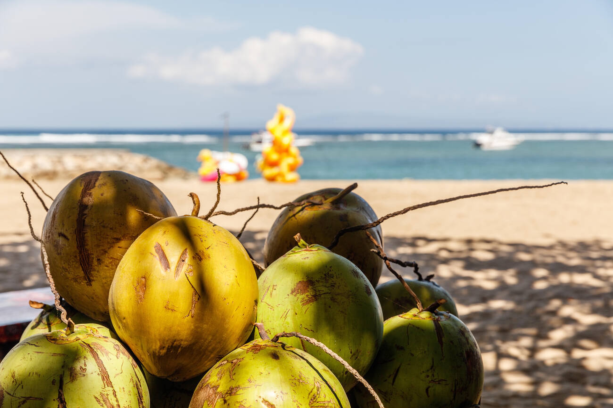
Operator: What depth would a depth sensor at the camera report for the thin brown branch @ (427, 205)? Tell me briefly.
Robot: About 96.9 cm.
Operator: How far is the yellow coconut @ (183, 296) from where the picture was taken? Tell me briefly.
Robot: Roughly 94.5 cm from the viewpoint.
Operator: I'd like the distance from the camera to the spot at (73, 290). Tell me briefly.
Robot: The depth is 99.1 cm.
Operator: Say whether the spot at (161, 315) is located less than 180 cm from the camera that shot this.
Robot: yes
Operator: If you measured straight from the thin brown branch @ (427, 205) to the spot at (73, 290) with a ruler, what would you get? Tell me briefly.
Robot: About 48.1 cm.
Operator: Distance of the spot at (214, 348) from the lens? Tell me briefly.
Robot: Depth: 95.7 cm.
